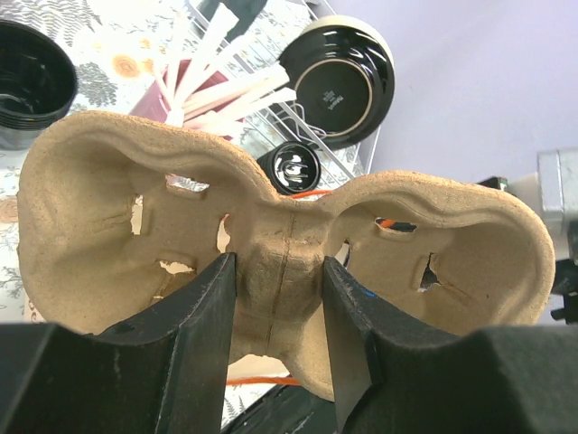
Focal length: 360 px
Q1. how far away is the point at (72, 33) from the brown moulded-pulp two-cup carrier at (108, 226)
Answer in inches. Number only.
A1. 17.2

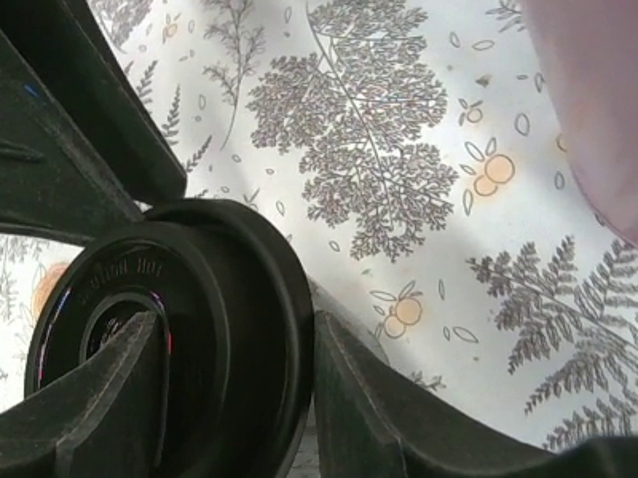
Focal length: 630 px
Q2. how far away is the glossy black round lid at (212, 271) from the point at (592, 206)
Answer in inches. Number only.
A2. 5.3

